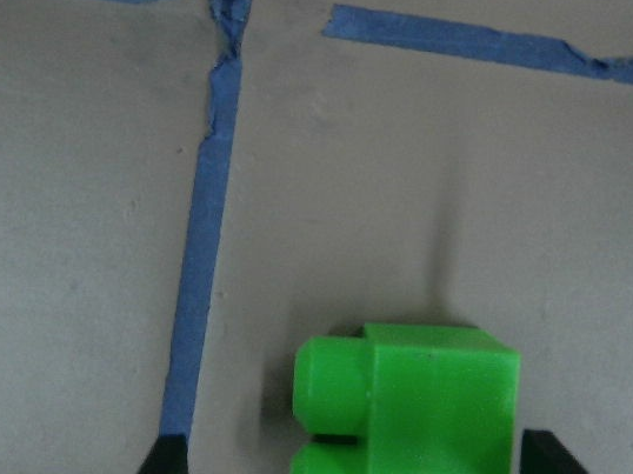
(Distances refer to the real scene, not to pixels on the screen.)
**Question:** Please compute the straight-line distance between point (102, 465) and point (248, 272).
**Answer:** 7.8 cm

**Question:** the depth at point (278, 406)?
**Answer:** 17.3 cm

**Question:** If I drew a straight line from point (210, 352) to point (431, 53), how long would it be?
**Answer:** 11.5 cm

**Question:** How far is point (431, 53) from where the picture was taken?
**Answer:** 16.8 cm

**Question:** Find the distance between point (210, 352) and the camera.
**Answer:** 17.2 cm

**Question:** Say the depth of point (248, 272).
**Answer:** 17.1 cm

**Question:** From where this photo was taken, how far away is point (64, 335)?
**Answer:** 17.1 cm

